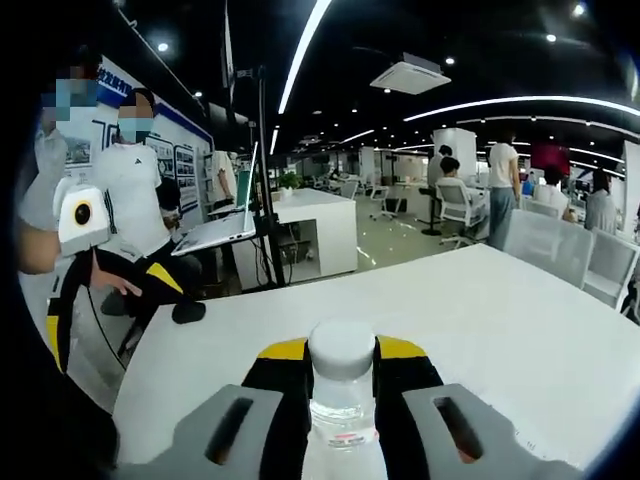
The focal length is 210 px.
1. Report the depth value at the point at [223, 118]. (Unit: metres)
1.027 metres from the camera.
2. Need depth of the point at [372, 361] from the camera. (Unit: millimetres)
It's about 95 millimetres away.
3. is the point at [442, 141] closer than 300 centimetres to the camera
No
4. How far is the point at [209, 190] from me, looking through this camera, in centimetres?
Estimated at 406.9 centimetres.
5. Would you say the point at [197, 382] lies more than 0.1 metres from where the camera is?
Yes
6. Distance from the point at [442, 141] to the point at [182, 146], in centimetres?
Somewhere around 583.3 centimetres.
